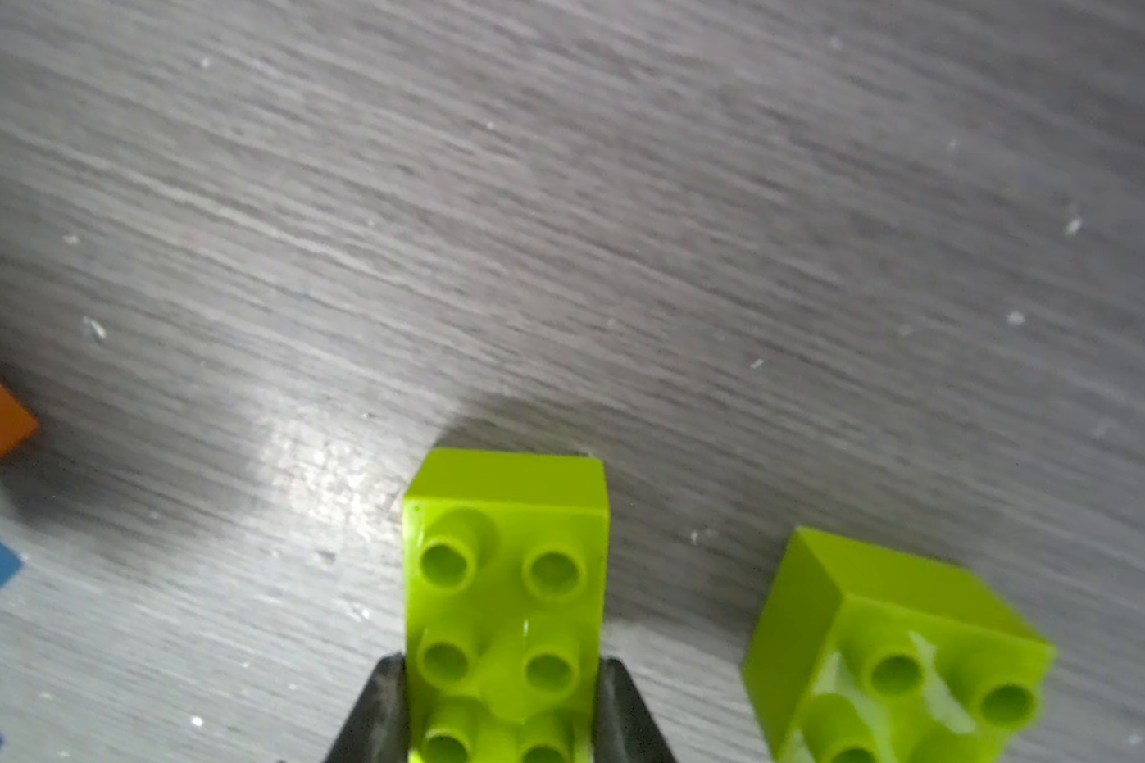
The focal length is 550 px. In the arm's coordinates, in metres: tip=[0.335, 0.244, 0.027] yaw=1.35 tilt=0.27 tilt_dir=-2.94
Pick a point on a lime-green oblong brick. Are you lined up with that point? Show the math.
Lime-green oblong brick: at (505, 556)
Going straight down, the gripper lands at: (556, 690)
Error right in the picture ~ -0.007 m
Error up in the picture ~ 0.028 m
Picture right, in the arm's axes = (cos(yaw), sin(yaw)) = (cos(1.35), sin(1.35)) = (0.219, 0.976)
Picture up, in the arm's axes = (-sin(yaw), cos(yaw)) = (-0.976, 0.219)
Move = error right * picture right + error up * picture up = -0.007 * (0.219, 0.976) + 0.028 * (-0.976, 0.219) = (-0.029, -0.001) m
New position = tip + move = (0.335, 0.244) + (-0.029, -0.001) = (0.306, 0.243) m
Distance to move = sqrt((-0.029)**2 + (-0.001)**2) = 0.029 m
Lined up (within 0.02 m)? 0.029 >= 0.02, so no
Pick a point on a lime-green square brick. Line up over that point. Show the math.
Lime-green square brick: at (894, 677)
Going straight down, the gripper lands at: (556, 690)
Error right in the picture ~ 0.051 m
Error up in the picture ~ 0.011 m
Picture right, in the arm's axes = (cos(yaw), sin(yaw)) = (cos(1.35), sin(1.35)) = (0.219, 0.976)
Picture up, in the arm's axes = (-sin(yaw), cos(yaw)) = (-0.976, 0.219)
Move = error right * picture right + error up * picture up = 0.051 * (0.219, 0.976) + 0.011 * (-0.976, 0.219) = (0.000, 0.052) m
New position = tip + move = (0.335, 0.244) + (0.000, 0.052) = (0.335, 0.296) m
Distance to move = sqrt(0.000**2 + 0.052**2) = 0.052 m
Lined up already (within 0.02 m)? 0.052 >= 0.02, so no
